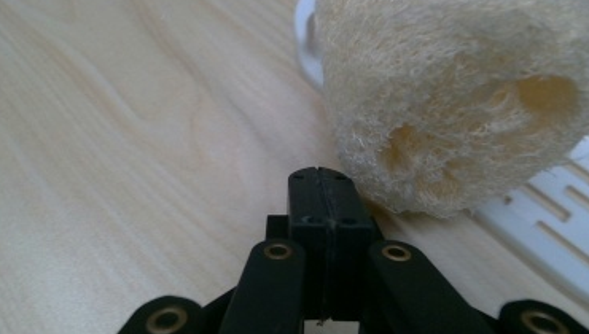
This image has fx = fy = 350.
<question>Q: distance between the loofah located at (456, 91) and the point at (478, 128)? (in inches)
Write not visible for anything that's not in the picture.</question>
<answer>roughly 0.5 inches</answer>
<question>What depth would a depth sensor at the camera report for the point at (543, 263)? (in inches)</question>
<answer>roughly 4.3 inches</answer>
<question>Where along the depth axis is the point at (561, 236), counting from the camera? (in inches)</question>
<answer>roughly 4.4 inches</answer>
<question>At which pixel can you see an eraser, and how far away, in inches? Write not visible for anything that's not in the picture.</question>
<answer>not visible</answer>
